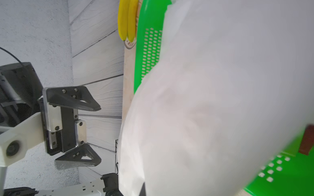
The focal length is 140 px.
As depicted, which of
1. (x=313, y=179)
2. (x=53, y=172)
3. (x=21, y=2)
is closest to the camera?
(x=313, y=179)

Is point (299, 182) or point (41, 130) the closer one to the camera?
point (299, 182)

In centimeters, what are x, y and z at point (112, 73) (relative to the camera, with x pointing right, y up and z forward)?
(-22.5, 11.4, 68.8)

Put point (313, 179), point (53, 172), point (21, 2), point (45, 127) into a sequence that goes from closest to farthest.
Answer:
1. point (313, 179)
2. point (45, 127)
3. point (21, 2)
4. point (53, 172)

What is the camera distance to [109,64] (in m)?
0.677

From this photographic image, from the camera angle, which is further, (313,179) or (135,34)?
(135,34)

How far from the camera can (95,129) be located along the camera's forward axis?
0.698m

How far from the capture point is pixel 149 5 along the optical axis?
0.297m

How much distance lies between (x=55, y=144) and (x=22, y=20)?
0.535 metres

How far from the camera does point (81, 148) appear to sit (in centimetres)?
25.3

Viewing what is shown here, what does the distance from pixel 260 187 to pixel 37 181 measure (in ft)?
2.707

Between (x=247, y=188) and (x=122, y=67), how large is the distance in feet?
2.231

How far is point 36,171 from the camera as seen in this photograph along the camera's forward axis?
22.52 inches

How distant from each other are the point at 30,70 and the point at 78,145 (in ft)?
0.514

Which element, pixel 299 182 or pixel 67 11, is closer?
pixel 299 182

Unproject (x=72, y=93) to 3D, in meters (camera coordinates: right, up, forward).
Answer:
(-0.138, 0.006, 0.218)

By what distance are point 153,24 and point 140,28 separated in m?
0.030

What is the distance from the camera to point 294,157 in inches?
5.87

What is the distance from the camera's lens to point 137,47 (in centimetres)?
32.0

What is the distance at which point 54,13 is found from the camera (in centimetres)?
55.3

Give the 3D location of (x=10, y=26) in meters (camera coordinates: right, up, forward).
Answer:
(-0.520, 0.237, 0.488)

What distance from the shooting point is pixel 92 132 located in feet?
2.255

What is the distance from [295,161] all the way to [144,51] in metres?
0.301
